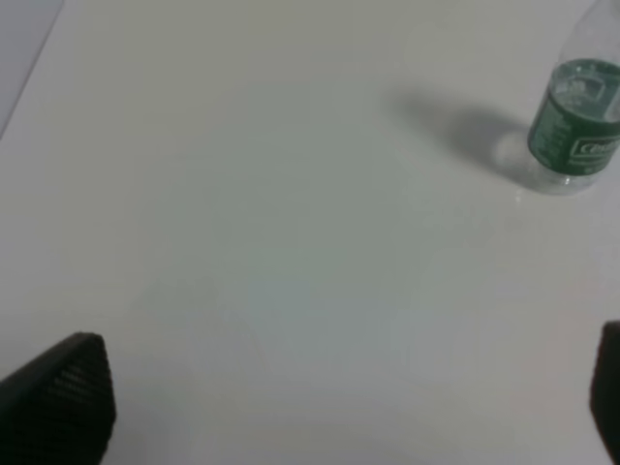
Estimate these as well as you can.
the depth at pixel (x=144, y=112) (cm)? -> 47.7 centimeters
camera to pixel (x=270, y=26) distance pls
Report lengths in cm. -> 54.8 centimeters
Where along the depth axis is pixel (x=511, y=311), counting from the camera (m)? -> 0.369 meters
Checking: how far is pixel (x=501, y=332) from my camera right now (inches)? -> 14.2 inches
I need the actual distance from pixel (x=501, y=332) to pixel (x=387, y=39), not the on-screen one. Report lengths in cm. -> 29.9 centimeters
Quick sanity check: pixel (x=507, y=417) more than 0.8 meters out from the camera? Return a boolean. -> false
